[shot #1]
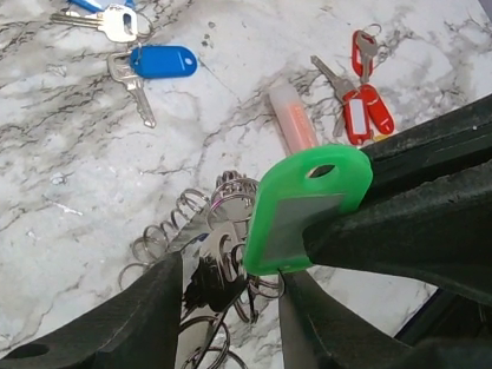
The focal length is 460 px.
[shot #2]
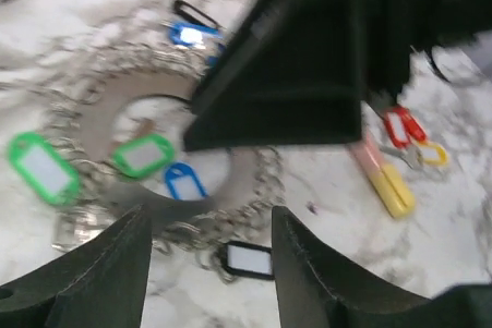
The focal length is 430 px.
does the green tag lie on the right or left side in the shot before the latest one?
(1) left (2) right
(2)
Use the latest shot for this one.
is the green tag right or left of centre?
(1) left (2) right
(1)
